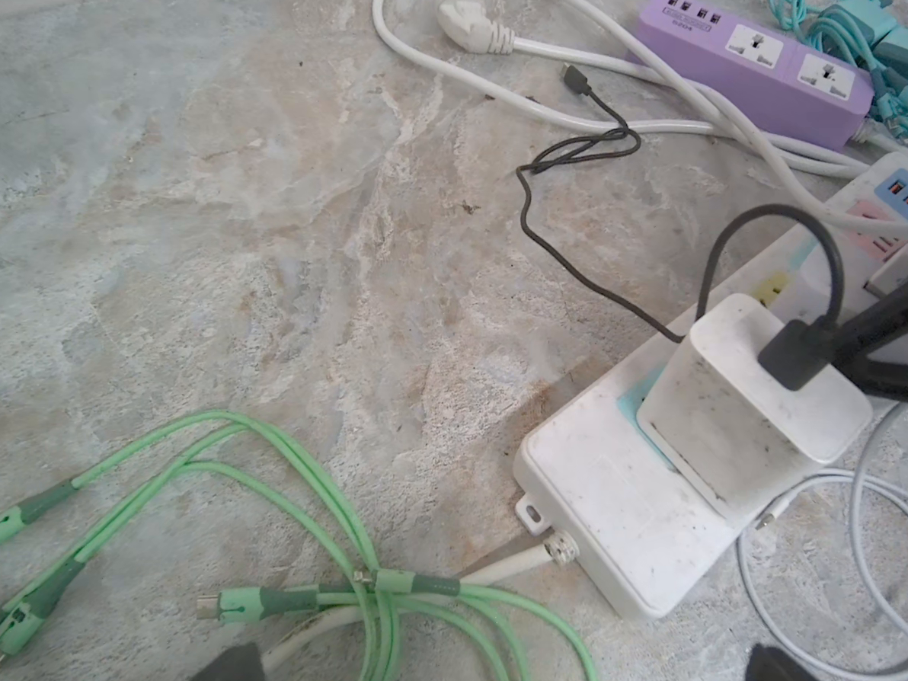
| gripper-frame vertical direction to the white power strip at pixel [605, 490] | down |
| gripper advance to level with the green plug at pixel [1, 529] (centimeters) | 8.8 |
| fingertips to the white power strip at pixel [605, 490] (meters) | 0.110 |
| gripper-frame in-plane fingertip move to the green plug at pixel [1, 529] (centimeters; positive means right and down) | [-18.6, 4.5] |
